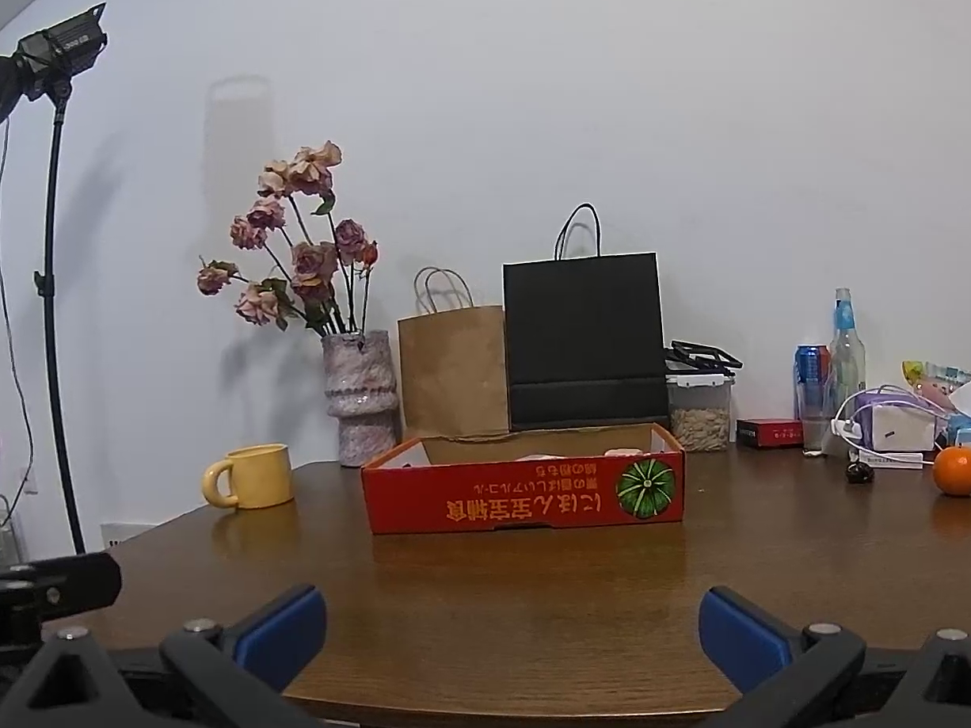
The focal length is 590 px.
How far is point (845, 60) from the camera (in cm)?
82.8
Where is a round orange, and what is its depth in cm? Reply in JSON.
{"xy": [959, 468], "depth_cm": 52.1}
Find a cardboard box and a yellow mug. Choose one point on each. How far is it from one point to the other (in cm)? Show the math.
Cardboard box: pixel (432, 482), depth ≈ 58.9 cm
Yellow mug: pixel (256, 472), depth ≈ 76.2 cm
Offset across the image ≈ 27.5 cm
Depth offset = 76.2 − 58.9 = 17.3 cm
Total distance = √(offset across the image² + depth offset²) = √(27.5² + 17.3²) = 32.5 cm
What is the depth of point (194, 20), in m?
1.057
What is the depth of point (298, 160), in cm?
75.2
